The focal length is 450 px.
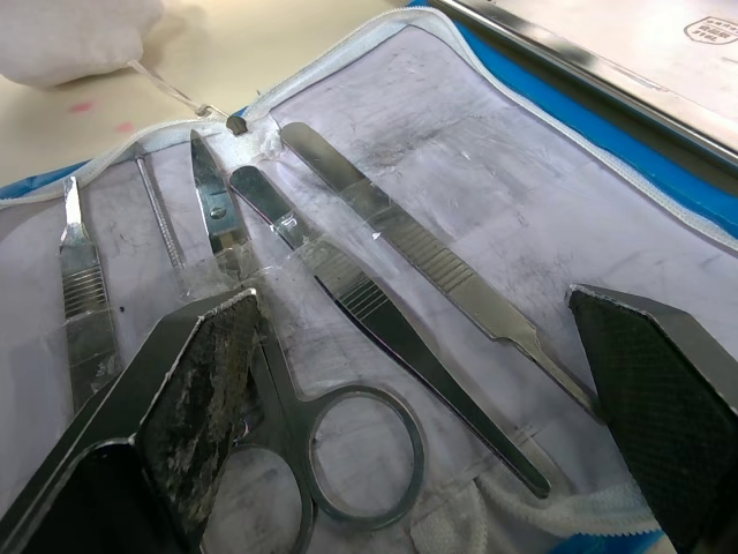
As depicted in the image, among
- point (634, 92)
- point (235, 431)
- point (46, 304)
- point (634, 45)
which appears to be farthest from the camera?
point (634, 45)

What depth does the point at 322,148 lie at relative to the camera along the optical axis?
145mm

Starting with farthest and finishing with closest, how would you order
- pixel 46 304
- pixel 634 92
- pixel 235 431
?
pixel 634 92 > pixel 46 304 > pixel 235 431

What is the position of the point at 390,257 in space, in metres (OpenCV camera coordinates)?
(0.005, -0.004, 0.117)

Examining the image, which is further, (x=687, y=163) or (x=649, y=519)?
(x=687, y=163)

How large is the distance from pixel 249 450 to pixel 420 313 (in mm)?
47

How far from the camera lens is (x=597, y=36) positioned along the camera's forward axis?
195 millimetres

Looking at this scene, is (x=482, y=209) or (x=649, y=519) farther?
(x=482, y=209)

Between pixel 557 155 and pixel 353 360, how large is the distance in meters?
0.089

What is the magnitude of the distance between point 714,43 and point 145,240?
23.3cm

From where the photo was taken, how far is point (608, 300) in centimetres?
8.8

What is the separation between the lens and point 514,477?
0.084m

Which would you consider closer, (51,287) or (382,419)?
(382,419)

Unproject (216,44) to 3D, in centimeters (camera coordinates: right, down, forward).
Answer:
(-7.3, -11.0, 21.4)

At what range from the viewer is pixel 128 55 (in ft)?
0.630

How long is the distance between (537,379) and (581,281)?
1.14 inches

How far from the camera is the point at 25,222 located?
5.42 inches

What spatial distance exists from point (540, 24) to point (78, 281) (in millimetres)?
209

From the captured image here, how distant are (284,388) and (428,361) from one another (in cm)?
3.2

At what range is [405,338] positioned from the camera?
0.336 feet

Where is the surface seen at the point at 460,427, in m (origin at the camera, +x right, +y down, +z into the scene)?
(0.018, 0.031, 0.090)

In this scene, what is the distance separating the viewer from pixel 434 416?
0.092m

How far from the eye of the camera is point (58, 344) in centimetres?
11.0
